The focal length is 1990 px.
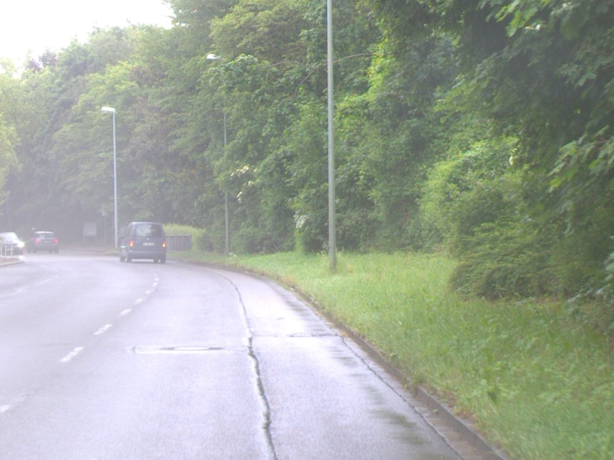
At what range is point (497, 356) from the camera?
56.7 feet

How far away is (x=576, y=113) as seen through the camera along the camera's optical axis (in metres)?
21.0

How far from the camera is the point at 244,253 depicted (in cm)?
7864

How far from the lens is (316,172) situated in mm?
67800

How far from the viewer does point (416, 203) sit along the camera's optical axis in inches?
2344

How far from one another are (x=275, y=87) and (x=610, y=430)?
200ft

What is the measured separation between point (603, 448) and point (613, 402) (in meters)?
1.87

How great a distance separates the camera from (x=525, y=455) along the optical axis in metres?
12.1

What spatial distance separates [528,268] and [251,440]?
1459cm

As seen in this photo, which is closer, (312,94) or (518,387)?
(518,387)

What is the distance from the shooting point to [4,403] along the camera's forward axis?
16.2 m

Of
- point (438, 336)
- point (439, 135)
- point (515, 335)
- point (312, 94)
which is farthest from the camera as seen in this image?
point (312, 94)

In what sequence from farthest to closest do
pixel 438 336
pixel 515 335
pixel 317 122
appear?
1. pixel 317 122
2. pixel 438 336
3. pixel 515 335

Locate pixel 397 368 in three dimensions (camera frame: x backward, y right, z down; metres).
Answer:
(-20.23, 0.92, 1.40)

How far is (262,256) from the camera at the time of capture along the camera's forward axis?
7297cm

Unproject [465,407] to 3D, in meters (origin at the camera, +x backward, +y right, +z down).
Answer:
(-15.38, 1.23, 1.36)

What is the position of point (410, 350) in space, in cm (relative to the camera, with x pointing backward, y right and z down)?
(-2024, 106, 122)

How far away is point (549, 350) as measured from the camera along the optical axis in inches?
691

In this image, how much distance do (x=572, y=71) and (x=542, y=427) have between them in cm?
762

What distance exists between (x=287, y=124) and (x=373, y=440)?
5841 cm

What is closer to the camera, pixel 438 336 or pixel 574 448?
pixel 574 448

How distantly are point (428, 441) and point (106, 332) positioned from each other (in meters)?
13.1
